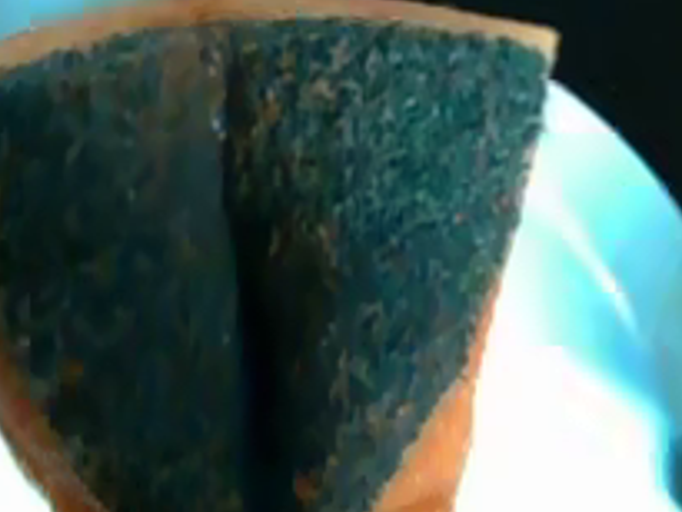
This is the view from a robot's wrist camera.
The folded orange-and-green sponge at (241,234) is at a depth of 7.7 cm.
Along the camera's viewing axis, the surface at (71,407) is 7.5 cm out.
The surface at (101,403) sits 7.5 cm from the camera.
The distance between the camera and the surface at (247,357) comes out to 7.8 cm.
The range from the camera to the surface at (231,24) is 7.7 cm.
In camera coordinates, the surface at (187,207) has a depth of 7.6 cm.
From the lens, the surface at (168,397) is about 7.6 cm away.
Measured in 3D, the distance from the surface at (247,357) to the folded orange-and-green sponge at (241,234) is 0.9 cm.
